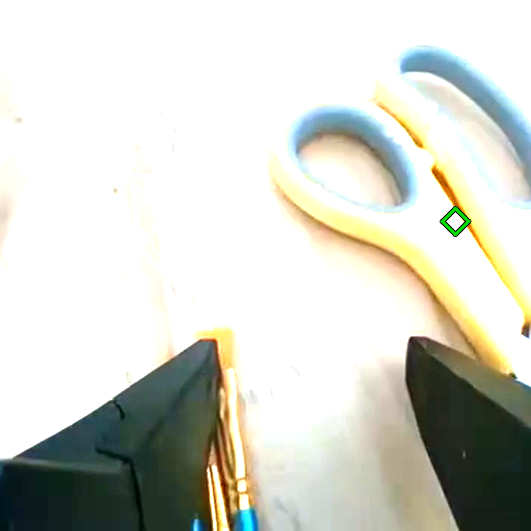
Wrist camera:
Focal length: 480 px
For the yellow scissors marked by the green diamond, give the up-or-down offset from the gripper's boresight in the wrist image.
up 28 mm

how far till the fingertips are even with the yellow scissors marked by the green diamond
11 mm

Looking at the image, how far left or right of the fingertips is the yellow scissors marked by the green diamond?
right 34 mm

